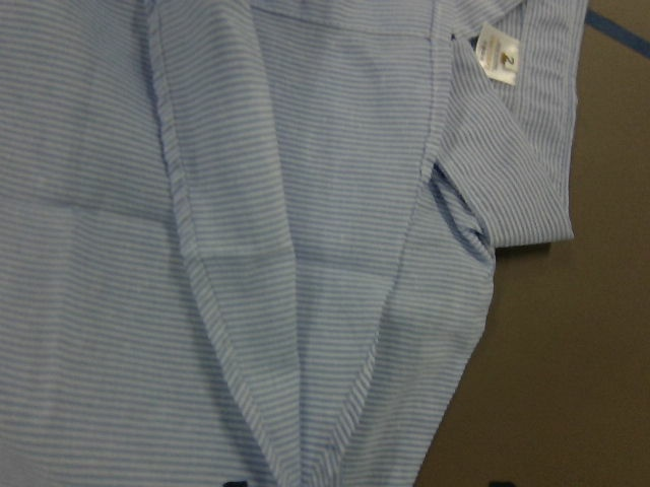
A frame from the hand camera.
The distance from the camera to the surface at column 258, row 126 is 18.6 centimeters.
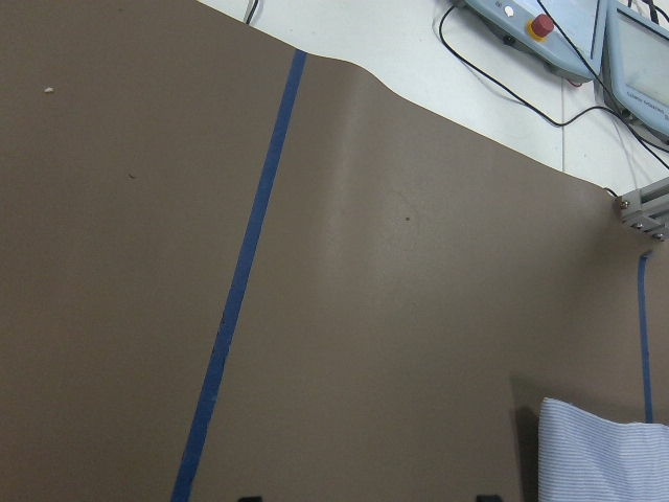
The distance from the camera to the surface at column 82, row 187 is 30.5 centimeters.
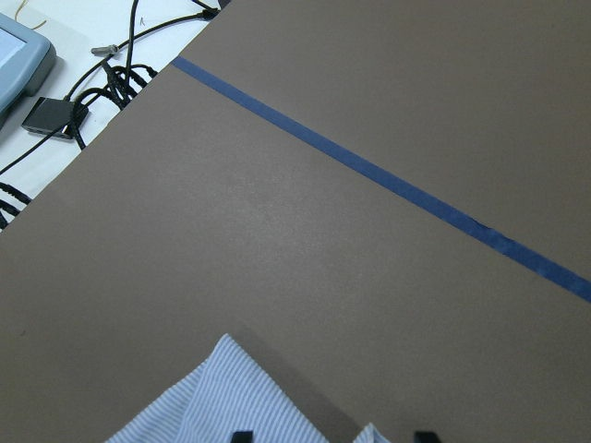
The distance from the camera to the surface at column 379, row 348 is 22.3 centimeters.
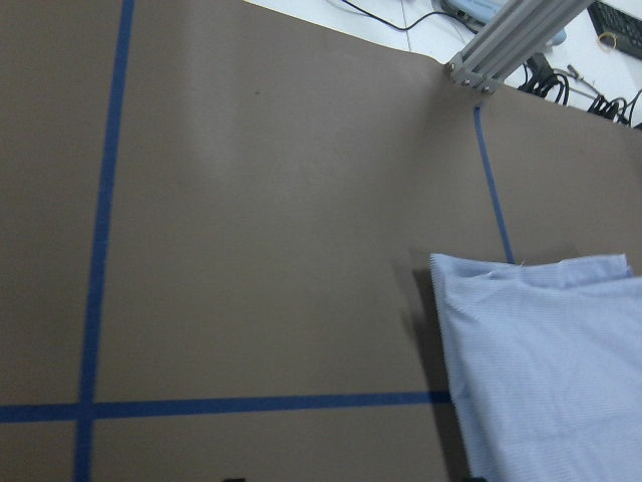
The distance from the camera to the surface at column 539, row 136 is 61.5 centimeters.
